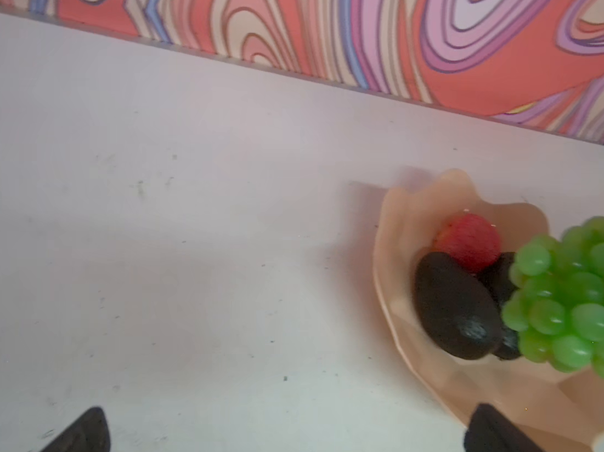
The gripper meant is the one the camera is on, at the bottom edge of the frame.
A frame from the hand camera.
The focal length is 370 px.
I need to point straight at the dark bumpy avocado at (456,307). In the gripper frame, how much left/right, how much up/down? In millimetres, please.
right 146 and down 112
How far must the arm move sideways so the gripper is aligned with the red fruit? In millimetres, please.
right 174
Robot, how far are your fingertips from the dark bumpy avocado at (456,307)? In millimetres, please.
259
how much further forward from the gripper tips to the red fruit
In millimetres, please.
234
